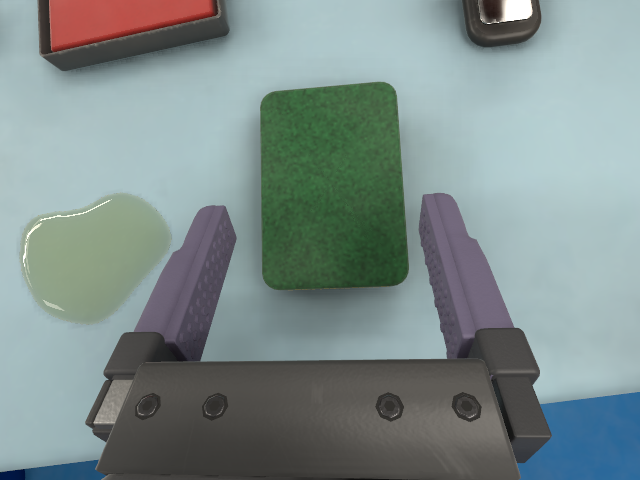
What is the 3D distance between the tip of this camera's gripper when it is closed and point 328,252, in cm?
3.0

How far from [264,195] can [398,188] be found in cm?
6.0

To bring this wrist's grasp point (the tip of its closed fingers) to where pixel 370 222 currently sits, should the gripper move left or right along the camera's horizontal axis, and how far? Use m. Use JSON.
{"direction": "right", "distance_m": 0.021}

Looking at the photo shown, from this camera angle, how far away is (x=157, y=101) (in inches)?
8.32

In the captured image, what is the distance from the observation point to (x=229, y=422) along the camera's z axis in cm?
6.3

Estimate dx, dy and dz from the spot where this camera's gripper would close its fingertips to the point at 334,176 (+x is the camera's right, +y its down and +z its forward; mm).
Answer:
(5, -20, 30)

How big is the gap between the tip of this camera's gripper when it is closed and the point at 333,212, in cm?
2.9

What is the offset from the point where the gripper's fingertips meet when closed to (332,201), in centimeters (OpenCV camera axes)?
(0.4, -0.9, 2.9)

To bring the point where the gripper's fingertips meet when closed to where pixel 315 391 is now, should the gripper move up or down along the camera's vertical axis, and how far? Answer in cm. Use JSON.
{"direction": "down", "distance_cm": 3.6}

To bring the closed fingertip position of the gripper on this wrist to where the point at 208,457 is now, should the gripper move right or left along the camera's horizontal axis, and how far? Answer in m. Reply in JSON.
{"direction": "left", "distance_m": 0.020}

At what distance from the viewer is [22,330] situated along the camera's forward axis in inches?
7.88

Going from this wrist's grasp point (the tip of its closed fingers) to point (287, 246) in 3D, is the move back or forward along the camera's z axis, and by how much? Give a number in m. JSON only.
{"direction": "forward", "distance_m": 0.028}

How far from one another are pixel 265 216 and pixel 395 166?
0.205ft

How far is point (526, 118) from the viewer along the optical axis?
187mm

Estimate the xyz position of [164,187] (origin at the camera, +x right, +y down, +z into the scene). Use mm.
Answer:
(-89, -30, 203)

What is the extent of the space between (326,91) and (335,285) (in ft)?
0.296

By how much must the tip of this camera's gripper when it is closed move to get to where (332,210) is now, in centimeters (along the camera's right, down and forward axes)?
(0.4, -0.5, 2.8)

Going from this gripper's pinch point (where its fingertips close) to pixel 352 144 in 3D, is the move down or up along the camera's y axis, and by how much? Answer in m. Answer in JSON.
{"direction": "up", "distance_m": 0.035}

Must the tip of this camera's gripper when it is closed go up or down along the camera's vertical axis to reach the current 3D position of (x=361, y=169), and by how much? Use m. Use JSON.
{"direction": "up", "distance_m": 0.023}

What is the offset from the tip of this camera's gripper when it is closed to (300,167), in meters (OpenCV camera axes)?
(-0.010, -0.025, 0.033)
